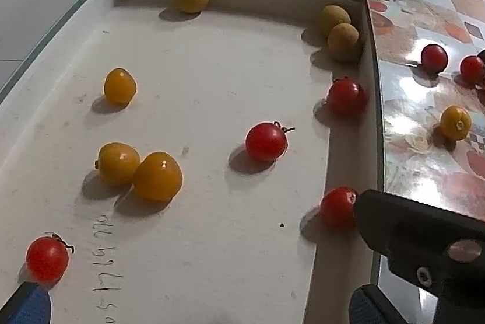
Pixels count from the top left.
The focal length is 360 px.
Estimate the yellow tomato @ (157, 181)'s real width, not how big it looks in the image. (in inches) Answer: 0.8
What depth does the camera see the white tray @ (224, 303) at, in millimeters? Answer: 147
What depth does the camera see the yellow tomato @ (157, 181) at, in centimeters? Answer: 16.1
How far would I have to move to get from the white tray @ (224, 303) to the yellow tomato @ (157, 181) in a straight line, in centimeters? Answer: 6.1
